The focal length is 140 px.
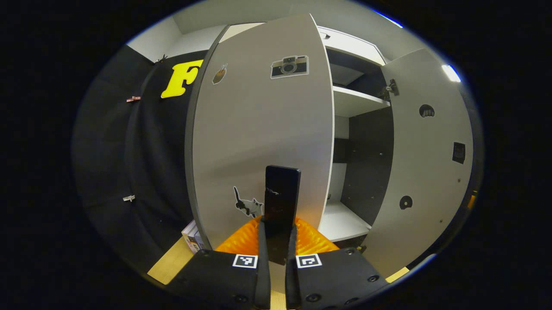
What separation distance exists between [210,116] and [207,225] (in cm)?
27.7

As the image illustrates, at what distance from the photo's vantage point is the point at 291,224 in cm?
10.5

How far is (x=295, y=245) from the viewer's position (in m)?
0.078

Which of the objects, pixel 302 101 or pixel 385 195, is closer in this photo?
pixel 302 101

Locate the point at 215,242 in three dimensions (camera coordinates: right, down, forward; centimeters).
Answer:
(-15.3, 24.9, 26.6)

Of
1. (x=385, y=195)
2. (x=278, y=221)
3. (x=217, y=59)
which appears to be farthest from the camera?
(x=385, y=195)

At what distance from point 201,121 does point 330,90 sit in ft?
0.747

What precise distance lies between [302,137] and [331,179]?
51.6cm

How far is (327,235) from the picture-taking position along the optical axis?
341 millimetres

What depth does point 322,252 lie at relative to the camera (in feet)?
0.220

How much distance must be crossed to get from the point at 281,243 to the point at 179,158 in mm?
735

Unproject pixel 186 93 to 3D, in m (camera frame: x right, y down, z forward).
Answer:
(-0.497, -0.410, 0.579)

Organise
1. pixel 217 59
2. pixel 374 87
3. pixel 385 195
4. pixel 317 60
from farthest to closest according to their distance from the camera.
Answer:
1. pixel 374 87
2. pixel 385 195
3. pixel 217 59
4. pixel 317 60

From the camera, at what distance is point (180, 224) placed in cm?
66.2

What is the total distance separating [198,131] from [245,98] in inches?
4.88

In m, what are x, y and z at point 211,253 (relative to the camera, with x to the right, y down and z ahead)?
(-0.042, 0.072, 0.062)

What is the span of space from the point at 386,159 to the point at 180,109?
0.946 meters

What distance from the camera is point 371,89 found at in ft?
1.117

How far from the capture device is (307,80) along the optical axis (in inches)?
5.45

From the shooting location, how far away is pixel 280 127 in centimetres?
15.7

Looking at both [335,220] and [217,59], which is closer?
[217,59]

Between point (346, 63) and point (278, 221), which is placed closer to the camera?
point (278, 221)

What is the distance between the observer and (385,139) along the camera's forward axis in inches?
12.42
